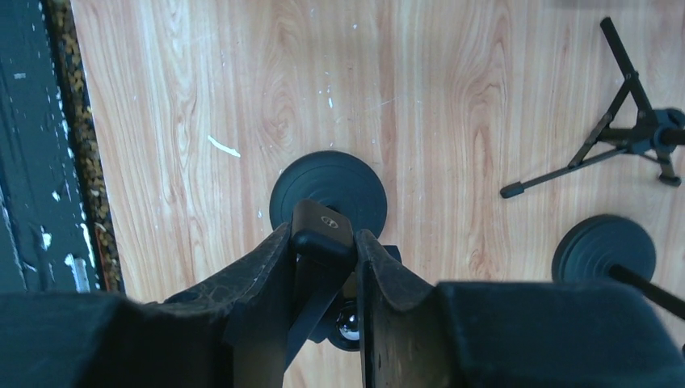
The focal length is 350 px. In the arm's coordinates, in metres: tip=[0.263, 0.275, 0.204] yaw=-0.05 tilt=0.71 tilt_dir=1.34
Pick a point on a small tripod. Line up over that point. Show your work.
Small tripod: pixel (657, 133)
Going straight down, the gripper lands at: (325, 234)
Gap right in the image ≈ 0.282 m
Gap up in the image ≈ 0.038 m
Image right, in the arm's axes = (cos(yaw), sin(yaw)) = (cos(-0.05), sin(-0.05)) = (0.999, -0.050)
Image up, in the arm's axes = (-sin(yaw), cos(yaw)) = (0.050, 0.999)
Move = gap right × image right + gap up × image up = 0.282 × (0.999, -0.050) + 0.038 × (0.050, 0.999) = (0.284, 0.024) m
New position = tip + move = (0.263, 0.275) + (0.284, 0.024) = (0.547, 0.299) m
Distance to move = √(0.284² + 0.024²) = 0.285 m
Lined up before moving (within 0.02 m)? 0.285 ≥ 0.02, so no
